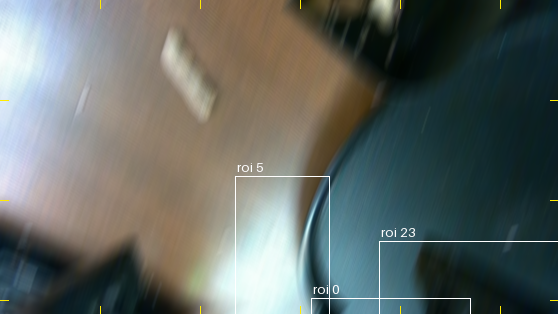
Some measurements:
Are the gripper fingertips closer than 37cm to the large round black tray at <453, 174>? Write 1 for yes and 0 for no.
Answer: 1
